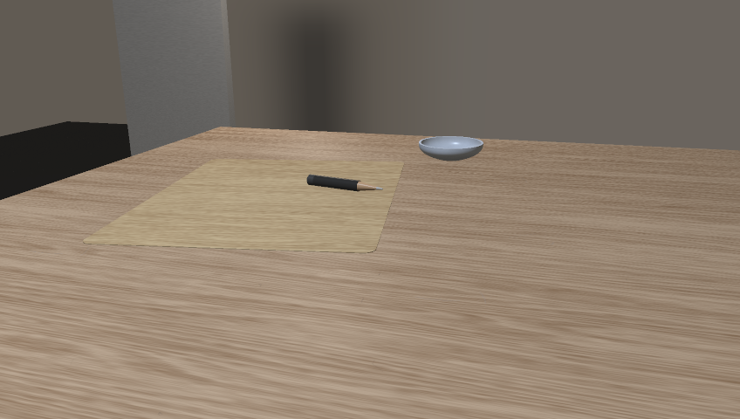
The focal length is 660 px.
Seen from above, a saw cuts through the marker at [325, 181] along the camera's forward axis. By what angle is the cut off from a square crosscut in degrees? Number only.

28

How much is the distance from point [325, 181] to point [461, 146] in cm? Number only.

26.0

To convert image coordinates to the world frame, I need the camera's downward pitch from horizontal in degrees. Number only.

17

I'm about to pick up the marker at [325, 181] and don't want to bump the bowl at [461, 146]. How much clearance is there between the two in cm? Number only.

15.9

